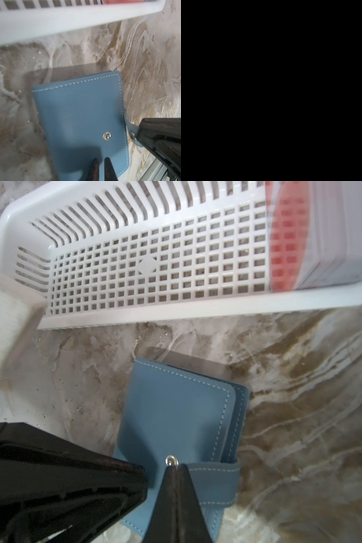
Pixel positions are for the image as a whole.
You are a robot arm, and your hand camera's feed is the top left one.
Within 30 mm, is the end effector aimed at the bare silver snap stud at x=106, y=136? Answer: yes
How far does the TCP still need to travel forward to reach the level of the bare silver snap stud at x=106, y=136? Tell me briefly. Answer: 15 mm.
